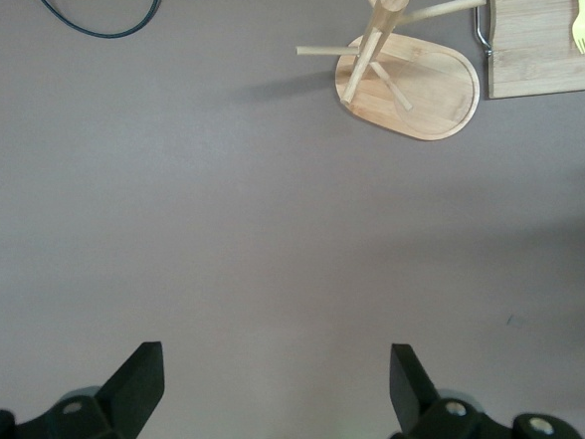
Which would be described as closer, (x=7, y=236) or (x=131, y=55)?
(x=131, y=55)

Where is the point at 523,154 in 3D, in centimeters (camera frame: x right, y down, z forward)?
(35.9, -10.1, 58.8)

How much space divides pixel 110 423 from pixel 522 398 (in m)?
0.742

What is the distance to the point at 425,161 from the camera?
60.0 centimetres

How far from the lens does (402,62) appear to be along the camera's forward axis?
0.571 metres

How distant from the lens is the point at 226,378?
683 millimetres

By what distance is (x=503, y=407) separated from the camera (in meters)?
0.654

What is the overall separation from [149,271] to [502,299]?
1.948 feet

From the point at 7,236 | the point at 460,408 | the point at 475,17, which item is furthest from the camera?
the point at 7,236

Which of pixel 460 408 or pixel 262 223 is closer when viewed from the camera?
pixel 460 408

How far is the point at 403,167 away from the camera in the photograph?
604 mm

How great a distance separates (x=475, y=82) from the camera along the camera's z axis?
0.567 meters

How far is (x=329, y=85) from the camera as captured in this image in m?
0.593

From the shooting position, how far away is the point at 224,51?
596mm

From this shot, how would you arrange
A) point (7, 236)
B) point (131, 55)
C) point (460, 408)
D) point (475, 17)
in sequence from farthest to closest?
point (7, 236), point (131, 55), point (475, 17), point (460, 408)

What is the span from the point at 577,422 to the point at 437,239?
410mm

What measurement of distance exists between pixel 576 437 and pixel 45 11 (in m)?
0.783

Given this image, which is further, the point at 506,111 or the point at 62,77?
the point at 62,77

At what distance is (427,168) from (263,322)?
371 millimetres

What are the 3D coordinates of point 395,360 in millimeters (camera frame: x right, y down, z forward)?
(37, 51, 139)

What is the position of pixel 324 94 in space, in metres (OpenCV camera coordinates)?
(0.050, -0.194, 0.596)

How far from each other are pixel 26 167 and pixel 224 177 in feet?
1.100

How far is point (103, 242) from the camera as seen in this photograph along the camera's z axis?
0.659m
